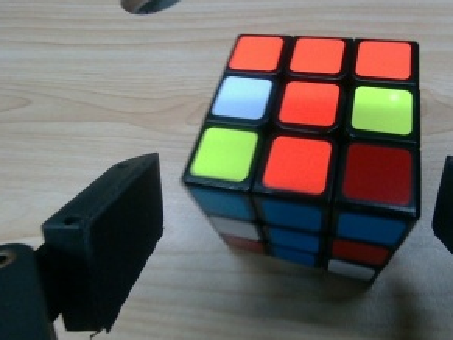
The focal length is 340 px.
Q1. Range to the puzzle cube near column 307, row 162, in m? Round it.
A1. 0.09

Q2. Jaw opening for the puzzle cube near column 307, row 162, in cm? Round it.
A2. 5

